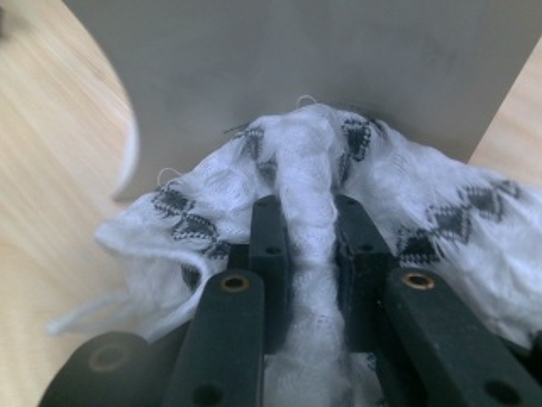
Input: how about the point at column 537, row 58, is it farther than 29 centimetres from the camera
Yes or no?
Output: No
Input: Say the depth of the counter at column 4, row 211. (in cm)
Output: About 15.1 centimetres
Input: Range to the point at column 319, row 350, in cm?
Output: About 7.8 centimetres
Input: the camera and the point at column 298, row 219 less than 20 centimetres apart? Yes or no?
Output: Yes
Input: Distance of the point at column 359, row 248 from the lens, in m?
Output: About 0.075 metres
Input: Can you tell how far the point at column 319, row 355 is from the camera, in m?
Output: About 0.078 metres
